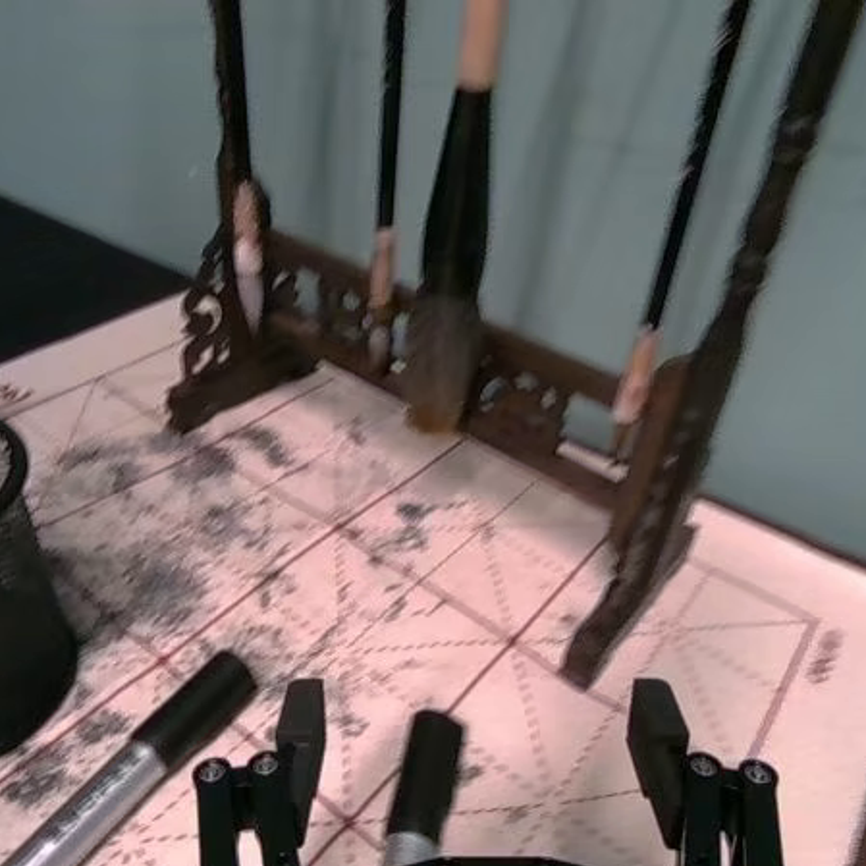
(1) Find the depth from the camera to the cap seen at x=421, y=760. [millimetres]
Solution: Around 260 millimetres.
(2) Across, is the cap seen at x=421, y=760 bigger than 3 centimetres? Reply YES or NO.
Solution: NO
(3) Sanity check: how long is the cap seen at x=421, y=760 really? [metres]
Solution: 0.043 metres.
